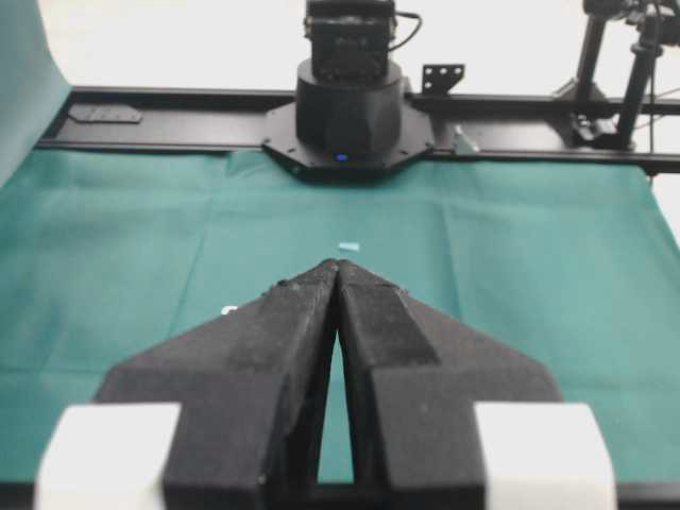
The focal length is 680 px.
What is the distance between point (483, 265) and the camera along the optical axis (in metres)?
0.61

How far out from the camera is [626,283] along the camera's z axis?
60.0cm

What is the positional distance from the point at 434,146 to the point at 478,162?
5.4 cm

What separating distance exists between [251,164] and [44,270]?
25.6 centimetres

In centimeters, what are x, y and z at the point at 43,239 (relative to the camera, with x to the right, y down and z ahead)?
(-25.9, -1.0, 61.4)

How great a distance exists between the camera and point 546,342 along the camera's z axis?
536mm

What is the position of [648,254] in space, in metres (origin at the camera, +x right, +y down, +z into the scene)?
(0.302, 0.004, 0.635)

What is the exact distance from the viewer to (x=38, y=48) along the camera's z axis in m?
0.72

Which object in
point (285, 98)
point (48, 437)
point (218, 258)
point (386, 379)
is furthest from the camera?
point (285, 98)

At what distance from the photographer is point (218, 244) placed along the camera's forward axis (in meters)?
0.63

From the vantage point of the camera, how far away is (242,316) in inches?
3.26

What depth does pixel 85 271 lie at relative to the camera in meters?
0.58

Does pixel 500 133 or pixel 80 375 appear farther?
pixel 500 133

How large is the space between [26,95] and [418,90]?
0.47 meters

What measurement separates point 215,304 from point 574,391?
0.944 ft

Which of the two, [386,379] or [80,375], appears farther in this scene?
[80,375]

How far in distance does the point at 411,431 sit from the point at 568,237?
2.102ft

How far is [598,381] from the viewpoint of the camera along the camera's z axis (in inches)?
19.94

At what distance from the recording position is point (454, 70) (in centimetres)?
88.1

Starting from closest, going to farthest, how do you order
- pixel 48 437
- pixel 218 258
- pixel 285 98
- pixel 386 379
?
pixel 386 379 < pixel 48 437 < pixel 218 258 < pixel 285 98

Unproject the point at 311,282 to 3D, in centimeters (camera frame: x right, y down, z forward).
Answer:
(-0.2, 0.5, 10.5)

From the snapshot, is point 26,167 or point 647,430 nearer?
point 647,430

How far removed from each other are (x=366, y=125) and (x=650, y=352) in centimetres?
35.9
